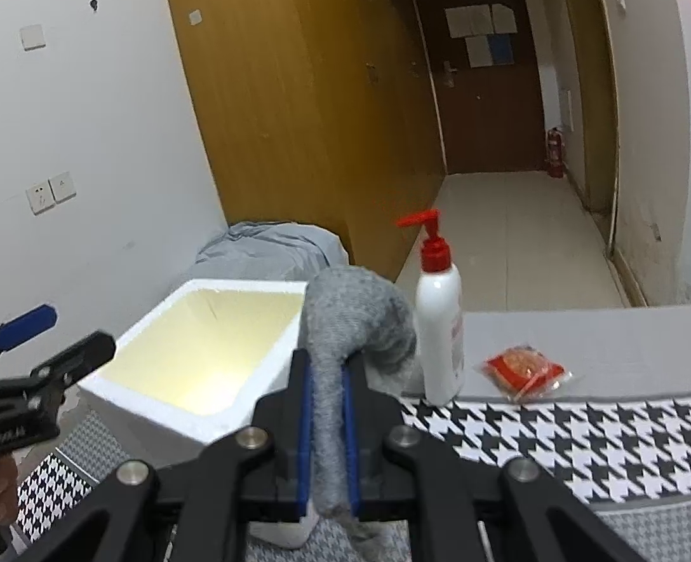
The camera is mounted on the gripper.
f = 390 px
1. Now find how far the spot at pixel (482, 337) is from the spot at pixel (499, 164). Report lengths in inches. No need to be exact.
I'd say 136 in.
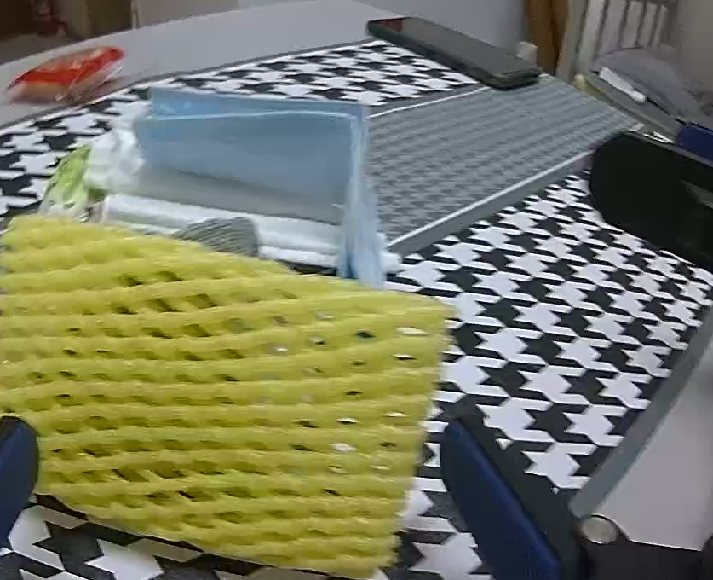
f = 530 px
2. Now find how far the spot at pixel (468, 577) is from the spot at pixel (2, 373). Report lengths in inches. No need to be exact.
I'd say 5 in.
